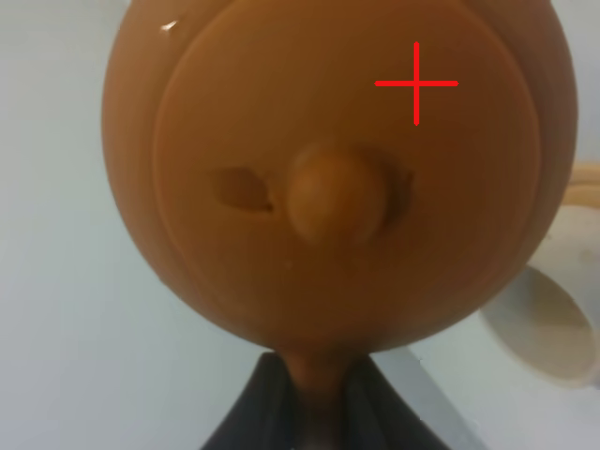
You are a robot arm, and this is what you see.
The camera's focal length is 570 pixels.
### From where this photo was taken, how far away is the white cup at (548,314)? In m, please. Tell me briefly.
Maybe 0.194m.

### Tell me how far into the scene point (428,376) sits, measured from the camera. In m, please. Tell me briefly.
About 0.344m.

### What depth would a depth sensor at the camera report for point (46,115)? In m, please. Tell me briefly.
0.395m from the camera.

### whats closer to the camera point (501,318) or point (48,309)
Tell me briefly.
Going with point (501,318).

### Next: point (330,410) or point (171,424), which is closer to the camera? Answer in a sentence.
Pretty sure it's point (330,410).

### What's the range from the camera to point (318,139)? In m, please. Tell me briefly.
Depth: 0.081m.

